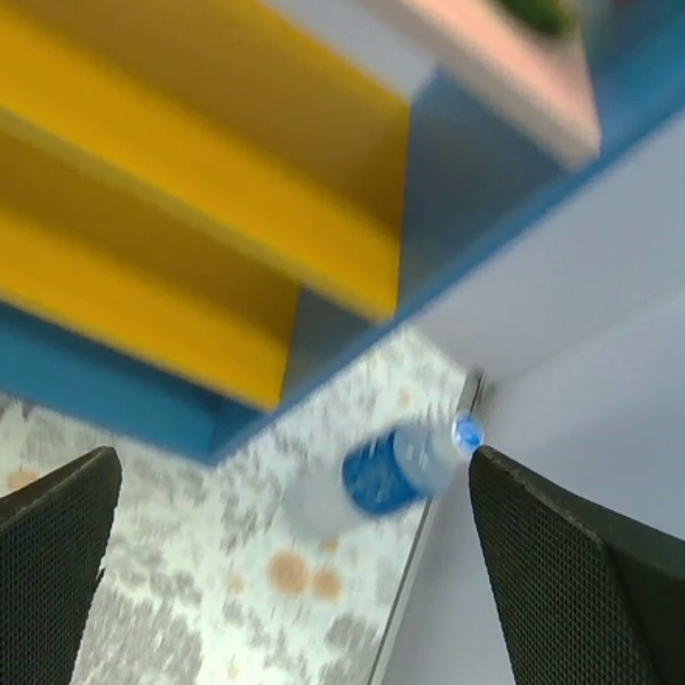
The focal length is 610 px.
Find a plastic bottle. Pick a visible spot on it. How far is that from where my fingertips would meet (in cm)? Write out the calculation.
Where the fingertips would meet: at (293, 458), depth: about 14.9 cm
Plastic bottle: at (403, 466), depth: about 44.1 cm
Ahead = object depth - fingertip depth = 44.1 - 14.9 = 29.2 cm
Right of the fingertips: about 7.7 cm
Down from the fingertips: about 4.4 cm
Distance = sqrt(ahead^2 + right^2 + down^2) = sqrt(29.2^2 + 7.7^2 + 4.4^2) = 30.5 cm
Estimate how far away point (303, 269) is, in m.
0.313
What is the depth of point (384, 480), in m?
0.454
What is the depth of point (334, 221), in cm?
33.7
